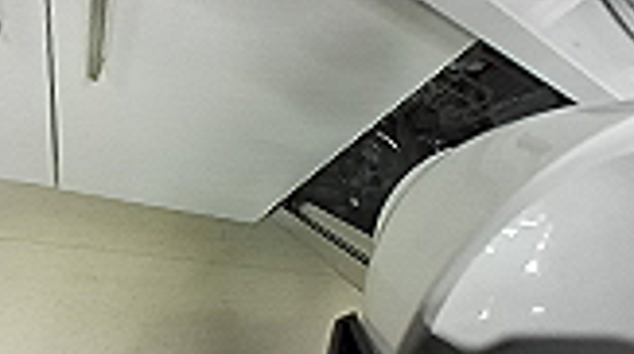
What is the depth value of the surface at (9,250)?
roughly 76.1 cm
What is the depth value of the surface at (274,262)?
roughly 107.5 cm
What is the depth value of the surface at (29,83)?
roughly 50.7 cm
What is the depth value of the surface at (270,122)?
roughly 60.4 cm
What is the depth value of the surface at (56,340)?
roughly 74.3 cm
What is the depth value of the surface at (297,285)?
roughly 108.5 cm
